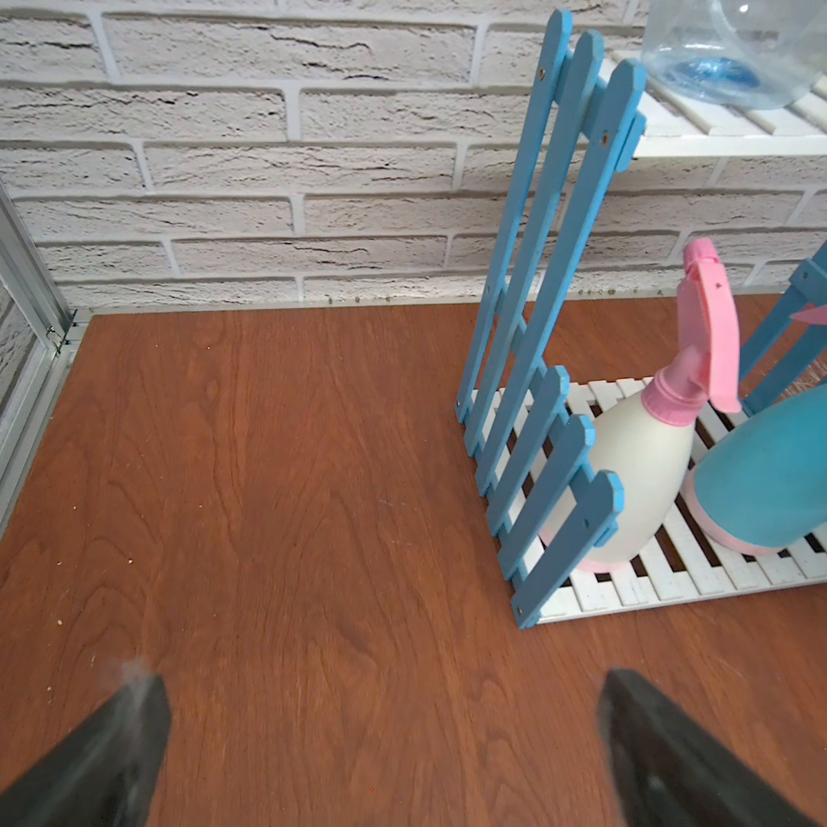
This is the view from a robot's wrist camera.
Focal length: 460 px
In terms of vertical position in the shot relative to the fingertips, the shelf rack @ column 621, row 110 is further up.
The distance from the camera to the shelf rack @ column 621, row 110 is 19.7 centimetres.
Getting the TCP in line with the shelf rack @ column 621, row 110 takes 9.9 centimetres right and 11.1 centimetres up.
